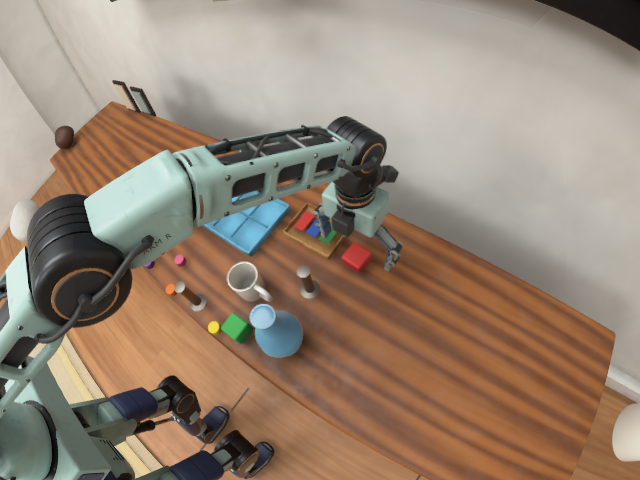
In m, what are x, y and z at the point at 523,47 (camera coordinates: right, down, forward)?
(0.411, -0.389, 0.457)

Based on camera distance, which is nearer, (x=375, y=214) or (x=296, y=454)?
(x=375, y=214)

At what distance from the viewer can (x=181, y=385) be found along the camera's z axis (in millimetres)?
836

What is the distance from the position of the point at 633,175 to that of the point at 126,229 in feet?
3.016

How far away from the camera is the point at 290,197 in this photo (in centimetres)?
80.8

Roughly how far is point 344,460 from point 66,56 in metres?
3.882

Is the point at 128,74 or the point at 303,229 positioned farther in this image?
the point at 128,74

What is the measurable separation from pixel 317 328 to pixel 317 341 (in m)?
0.027

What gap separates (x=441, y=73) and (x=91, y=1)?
196.4 cm

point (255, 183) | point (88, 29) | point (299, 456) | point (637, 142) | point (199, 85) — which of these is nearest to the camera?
point (255, 183)

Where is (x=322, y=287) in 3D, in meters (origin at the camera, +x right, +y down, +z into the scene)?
(0.005, 0.102, 0.669)

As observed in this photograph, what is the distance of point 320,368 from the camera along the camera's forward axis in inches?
22.78

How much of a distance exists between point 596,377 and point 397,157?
842 mm

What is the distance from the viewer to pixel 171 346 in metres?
1.380

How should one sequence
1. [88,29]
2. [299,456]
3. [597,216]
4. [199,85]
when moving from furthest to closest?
[88,29] > [199,85] > [299,456] > [597,216]

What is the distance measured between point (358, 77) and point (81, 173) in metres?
1.148

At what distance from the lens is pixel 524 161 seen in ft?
2.185

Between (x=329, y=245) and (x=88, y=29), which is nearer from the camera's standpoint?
(x=329, y=245)

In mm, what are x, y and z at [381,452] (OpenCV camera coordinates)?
(114, 392, 481)

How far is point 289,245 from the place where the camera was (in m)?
0.733

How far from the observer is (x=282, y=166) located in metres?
0.295

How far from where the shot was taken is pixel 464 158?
792mm

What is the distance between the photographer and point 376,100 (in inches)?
32.37
